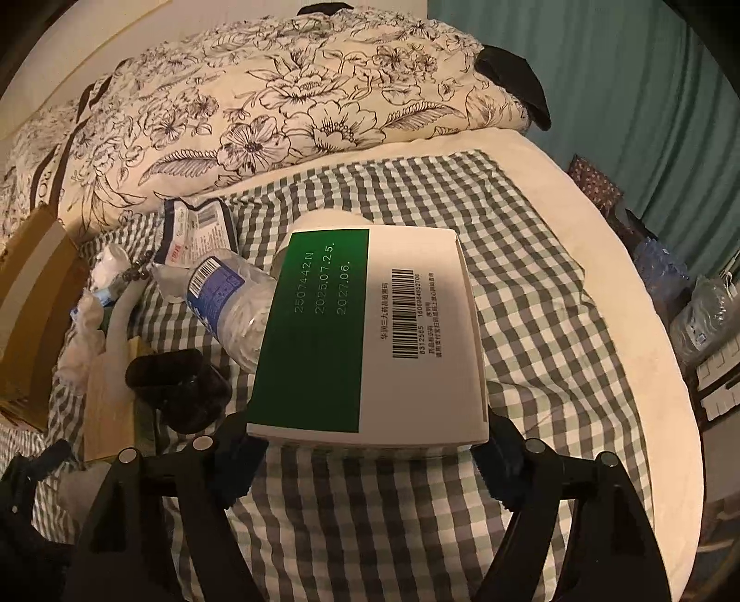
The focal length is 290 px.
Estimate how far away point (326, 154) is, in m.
0.353
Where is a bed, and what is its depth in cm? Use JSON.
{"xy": [531, 324], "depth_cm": 18.1}
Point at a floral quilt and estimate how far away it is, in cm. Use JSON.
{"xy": [277, 102], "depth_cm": 30.3}
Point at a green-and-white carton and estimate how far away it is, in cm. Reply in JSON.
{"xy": [370, 334], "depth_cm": 9.1}
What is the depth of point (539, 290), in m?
0.184
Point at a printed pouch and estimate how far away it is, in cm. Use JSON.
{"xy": [199, 227], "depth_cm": 24.4}
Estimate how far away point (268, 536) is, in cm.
12.5
